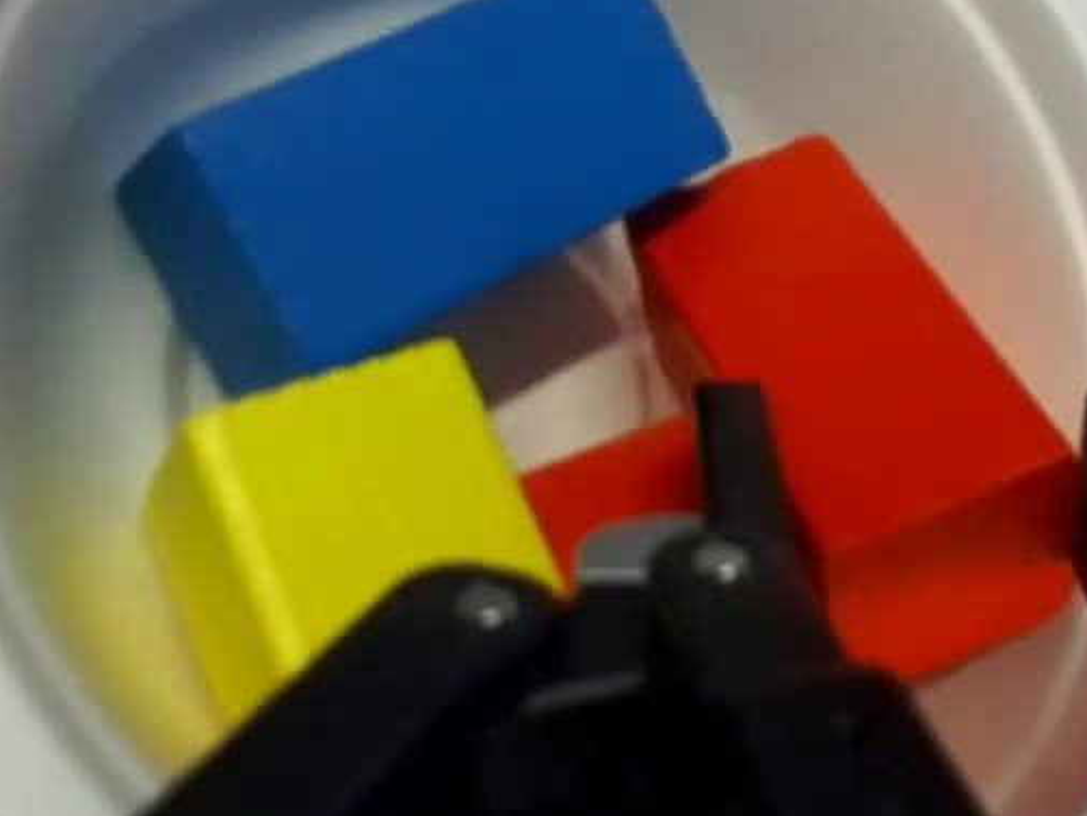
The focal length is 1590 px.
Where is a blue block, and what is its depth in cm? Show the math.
Pixel: (414, 169)
Opposite edges: (169, 294), (672, 43)
Size in pixels = √((672 - 169)² + (294 - 43)²) = 562 px
Actual size ≈ 6.4 cm
Distance = focal length · actual size / size in pixels = 1590 · 6.4 / 562 = 18.1 cm
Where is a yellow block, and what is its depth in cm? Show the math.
Pixel: (336, 483)
Opposite edges: (167, 590), (500, 448)
Size in pixels = √((500 - 167)² + (590 - 448)²) = 362 px
Actual size ≈ 3.5 cm
Distance = focal length · actual size / size in pixels = 1590 · 3.5 / 362 = 15.4 cm
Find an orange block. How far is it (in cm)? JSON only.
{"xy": [800, 299], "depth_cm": 18.3}
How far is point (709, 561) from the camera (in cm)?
12.6
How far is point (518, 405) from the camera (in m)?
0.198
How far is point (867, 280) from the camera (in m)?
0.184
